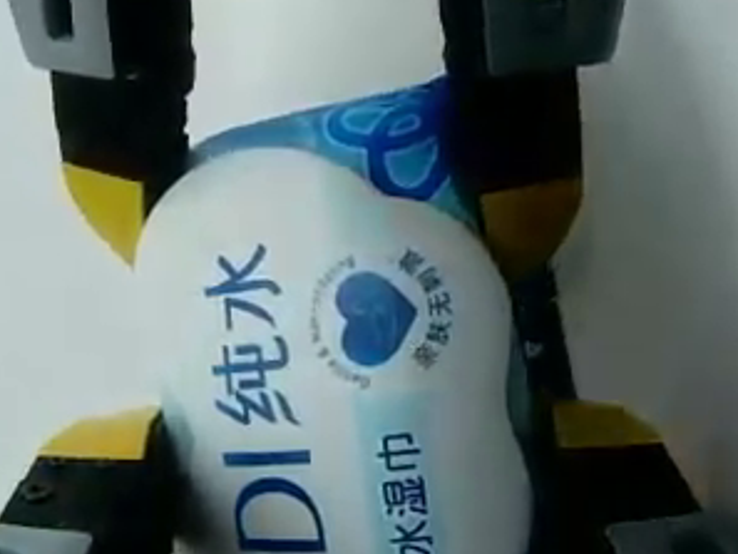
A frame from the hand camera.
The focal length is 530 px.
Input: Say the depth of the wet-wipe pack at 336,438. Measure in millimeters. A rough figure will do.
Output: 91 mm
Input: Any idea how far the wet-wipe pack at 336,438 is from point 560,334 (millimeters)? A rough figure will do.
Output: 86 mm
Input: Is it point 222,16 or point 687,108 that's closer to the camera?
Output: point 687,108
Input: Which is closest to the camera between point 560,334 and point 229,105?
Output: point 560,334
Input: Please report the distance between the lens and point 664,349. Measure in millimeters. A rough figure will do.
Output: 143 mm
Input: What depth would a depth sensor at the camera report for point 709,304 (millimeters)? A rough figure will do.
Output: 142 mm
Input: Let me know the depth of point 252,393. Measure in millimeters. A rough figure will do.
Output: 95 mm
